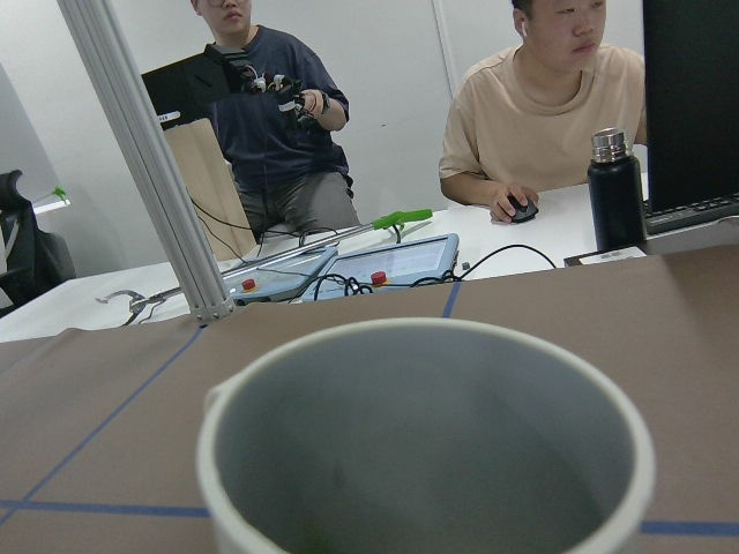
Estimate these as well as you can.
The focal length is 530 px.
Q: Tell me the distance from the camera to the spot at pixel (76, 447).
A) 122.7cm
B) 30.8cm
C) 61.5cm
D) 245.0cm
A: C
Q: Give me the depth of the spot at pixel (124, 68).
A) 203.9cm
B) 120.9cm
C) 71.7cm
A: C
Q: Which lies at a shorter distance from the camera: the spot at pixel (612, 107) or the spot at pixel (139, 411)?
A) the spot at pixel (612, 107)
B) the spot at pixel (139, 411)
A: B
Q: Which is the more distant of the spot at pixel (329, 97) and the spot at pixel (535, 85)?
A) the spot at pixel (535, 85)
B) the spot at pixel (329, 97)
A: B
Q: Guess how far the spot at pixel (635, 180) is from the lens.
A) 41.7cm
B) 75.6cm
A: B
